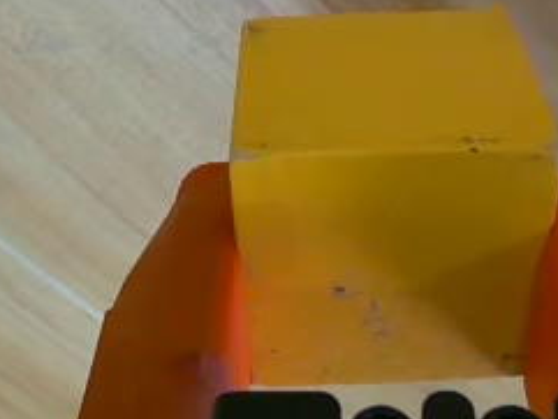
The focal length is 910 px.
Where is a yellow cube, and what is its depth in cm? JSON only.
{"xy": [399, 190], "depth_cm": 11.7}
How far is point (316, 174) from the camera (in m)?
0.116
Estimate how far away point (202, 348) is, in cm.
10.3
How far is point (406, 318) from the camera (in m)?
0.129
